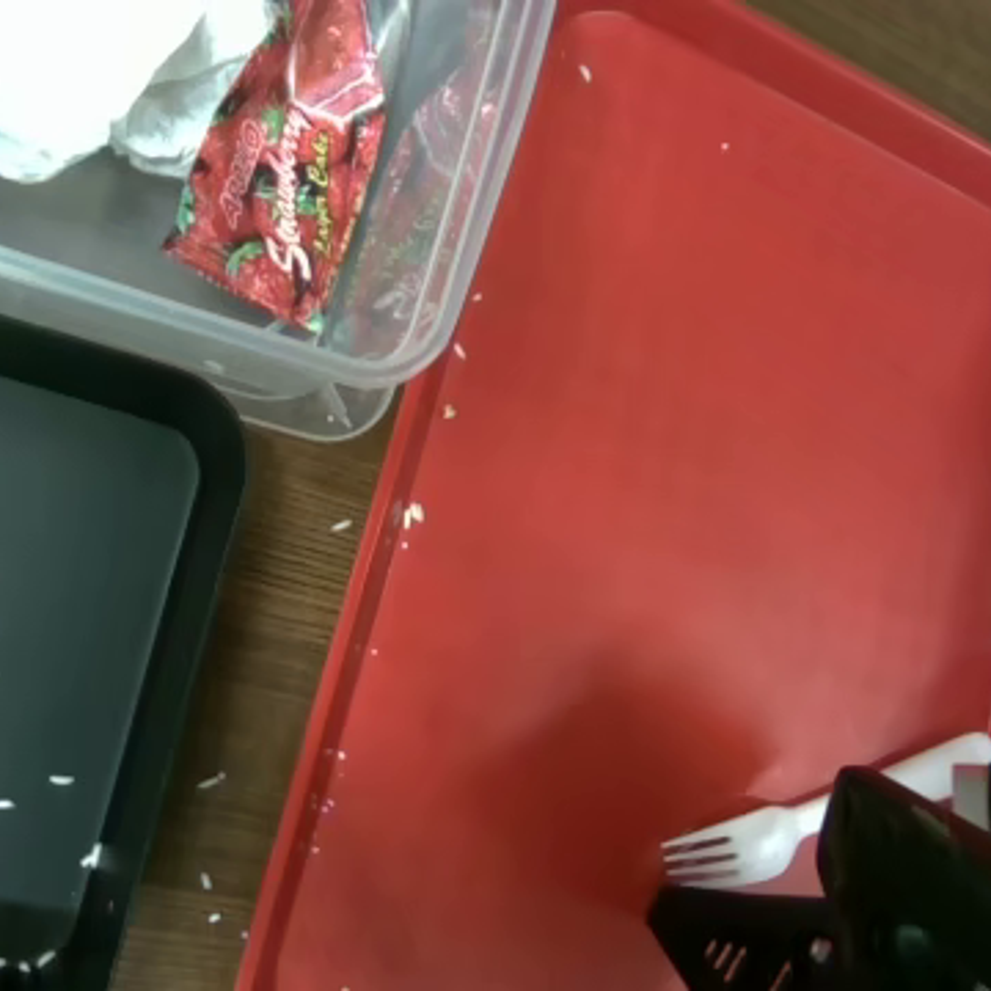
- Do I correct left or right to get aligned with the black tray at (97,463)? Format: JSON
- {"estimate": "left"}
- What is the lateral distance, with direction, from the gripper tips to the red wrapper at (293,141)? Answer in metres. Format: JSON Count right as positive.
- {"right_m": -0.032}
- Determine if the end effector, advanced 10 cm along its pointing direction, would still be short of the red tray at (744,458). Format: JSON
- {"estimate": true}
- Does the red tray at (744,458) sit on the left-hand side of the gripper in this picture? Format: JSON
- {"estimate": false}
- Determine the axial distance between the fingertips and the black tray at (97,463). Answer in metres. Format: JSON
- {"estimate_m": 0.174}
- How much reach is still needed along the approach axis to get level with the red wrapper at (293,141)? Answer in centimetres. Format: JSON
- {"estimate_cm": 22.3}
